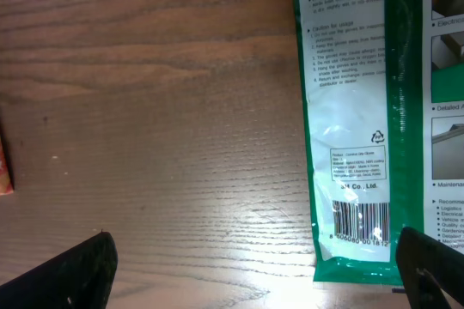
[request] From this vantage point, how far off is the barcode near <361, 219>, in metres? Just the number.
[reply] 0.190
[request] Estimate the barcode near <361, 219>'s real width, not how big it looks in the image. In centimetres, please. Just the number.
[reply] 3.5
